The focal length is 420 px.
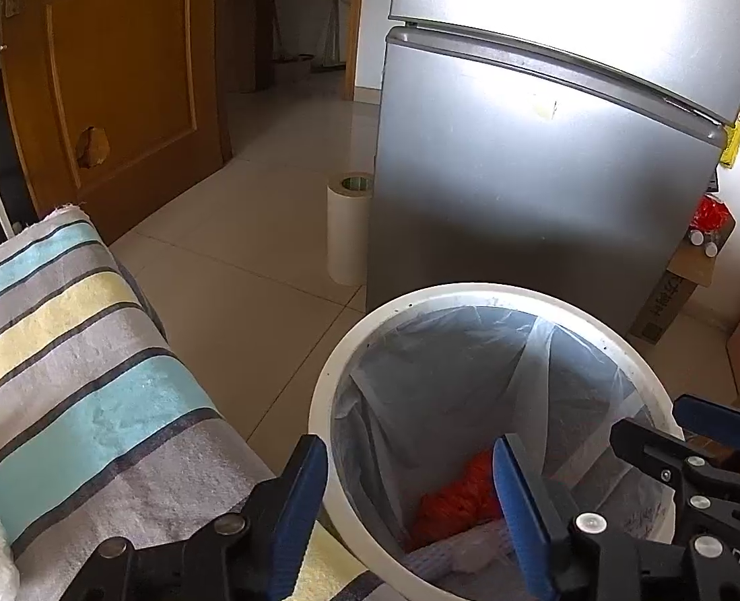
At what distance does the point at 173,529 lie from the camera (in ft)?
0.427

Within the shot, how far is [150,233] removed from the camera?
3.866ft

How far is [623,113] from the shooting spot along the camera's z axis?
0.401 meters

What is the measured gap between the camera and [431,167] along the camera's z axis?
58.2 centimetres

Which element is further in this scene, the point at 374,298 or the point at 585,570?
the point at 374,298

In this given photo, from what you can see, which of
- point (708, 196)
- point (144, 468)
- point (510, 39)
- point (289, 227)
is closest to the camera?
point (144, 468)

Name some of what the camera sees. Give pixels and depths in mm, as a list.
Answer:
- white bin (345,364): 248 mm

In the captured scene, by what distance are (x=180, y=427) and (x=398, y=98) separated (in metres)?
0.524

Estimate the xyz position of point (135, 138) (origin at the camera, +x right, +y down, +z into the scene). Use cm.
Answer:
(-74.7, -51.9, 108.1)

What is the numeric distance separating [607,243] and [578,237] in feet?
0.140

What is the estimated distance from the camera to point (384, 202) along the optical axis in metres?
0.666

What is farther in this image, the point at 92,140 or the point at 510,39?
the point at 92,140

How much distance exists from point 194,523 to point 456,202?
1.818 ft

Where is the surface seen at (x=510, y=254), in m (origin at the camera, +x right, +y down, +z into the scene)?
(0.211, -0.072, 0.603)

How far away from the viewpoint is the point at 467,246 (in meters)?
0.634

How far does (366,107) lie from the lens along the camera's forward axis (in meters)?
2.232

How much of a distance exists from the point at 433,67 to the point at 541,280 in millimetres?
356

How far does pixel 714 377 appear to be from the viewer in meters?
0.814
